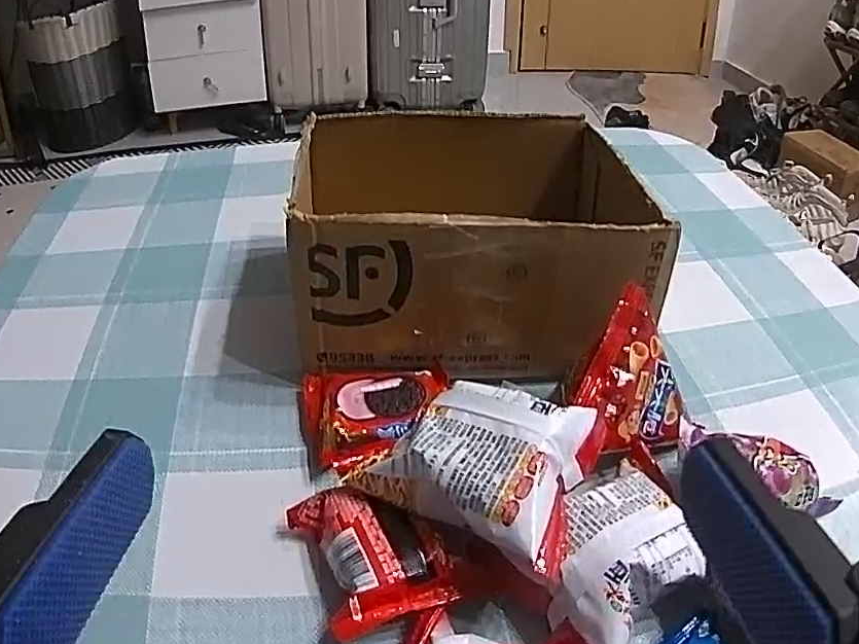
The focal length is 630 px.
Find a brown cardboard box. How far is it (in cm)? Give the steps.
Pixel: (463, 243)
Endpoints: (287, 238), (676, 252)
Size in the image = √((676 − 287)² + (252 − 238)²) = 389 px
Actual size ≈ 23.2 cm
Depth = focal length × actual size / size in the image = 630 × 23.2 / 389 = 37.6 cm
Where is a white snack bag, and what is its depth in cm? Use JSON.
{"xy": [635, 544], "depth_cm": 24.9}
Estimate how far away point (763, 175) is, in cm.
171.1
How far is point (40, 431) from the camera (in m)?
0.36
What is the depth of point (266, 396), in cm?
40.7
